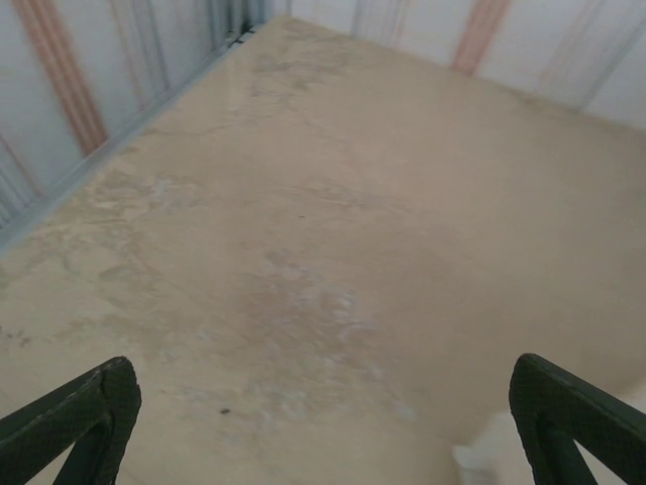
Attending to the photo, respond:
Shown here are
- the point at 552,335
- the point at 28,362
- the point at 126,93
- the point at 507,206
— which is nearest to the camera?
the point at 28,362

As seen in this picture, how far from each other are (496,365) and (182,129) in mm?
314

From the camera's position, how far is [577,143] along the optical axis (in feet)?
1.340

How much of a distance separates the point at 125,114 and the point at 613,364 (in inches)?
18.67

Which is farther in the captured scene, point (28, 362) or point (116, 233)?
point (116, 233)

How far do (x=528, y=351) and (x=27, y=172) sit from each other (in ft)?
1.357

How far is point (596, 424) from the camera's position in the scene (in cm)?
6.7

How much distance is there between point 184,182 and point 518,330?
27.3 centimetres

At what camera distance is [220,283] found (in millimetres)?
266

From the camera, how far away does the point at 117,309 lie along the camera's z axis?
0.808 ft

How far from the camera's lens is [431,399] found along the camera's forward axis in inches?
9.29

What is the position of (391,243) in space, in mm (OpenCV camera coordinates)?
(56, 2, 303)

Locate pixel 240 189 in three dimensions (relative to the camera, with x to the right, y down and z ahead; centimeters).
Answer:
(-6.3, -4.1, 31.8)

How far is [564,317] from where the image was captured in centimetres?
28.1

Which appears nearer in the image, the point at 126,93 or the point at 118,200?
the point at 118,200

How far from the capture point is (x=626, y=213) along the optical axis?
1.159 ft

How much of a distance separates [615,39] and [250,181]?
393 millimetres

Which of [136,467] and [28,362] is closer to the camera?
[136,467]

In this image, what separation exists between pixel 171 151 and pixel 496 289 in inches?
11.19

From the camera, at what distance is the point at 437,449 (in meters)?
0.219

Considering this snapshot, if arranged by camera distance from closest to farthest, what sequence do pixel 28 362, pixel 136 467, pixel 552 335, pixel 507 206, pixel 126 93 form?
pixel 136 467 < pixel 28 362 < pixel 552 335 < pixel 507 206 < pixel 126 93

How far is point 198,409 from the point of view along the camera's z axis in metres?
0.218

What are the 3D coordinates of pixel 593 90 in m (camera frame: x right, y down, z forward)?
(0.304, -0.165, 0.431)
